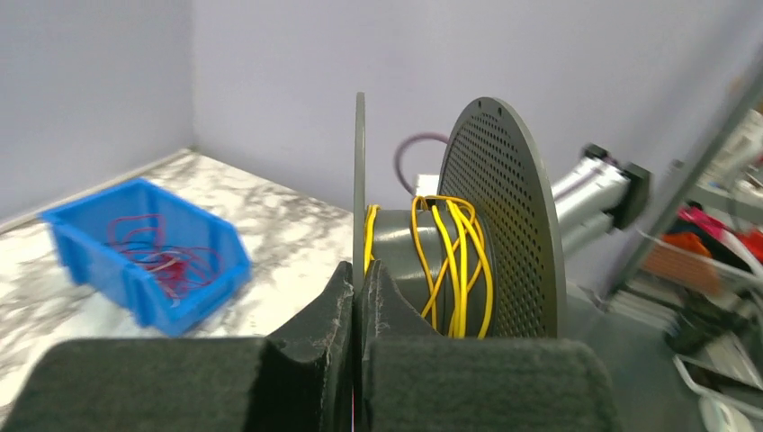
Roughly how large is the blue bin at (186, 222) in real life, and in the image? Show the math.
Physical span ≈ 25.6 cm
Edges: (74, 201), (225, 300)
Apparent span = √((225 − 74)² + (300 − 201)²) = 181 px
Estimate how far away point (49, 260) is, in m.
0.600
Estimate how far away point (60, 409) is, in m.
0.030
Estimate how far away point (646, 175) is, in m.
0.514
